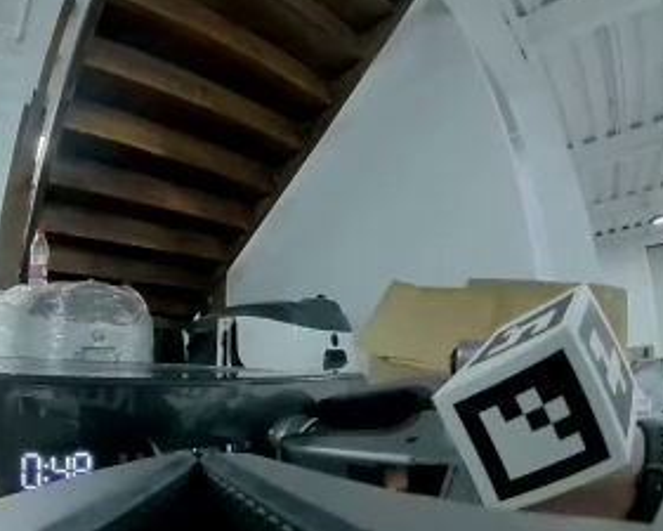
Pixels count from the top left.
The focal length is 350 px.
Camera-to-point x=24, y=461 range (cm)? 11.8
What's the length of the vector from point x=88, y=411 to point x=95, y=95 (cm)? 153.0
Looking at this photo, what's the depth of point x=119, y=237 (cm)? 162.3
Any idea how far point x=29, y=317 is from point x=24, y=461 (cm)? 91.4
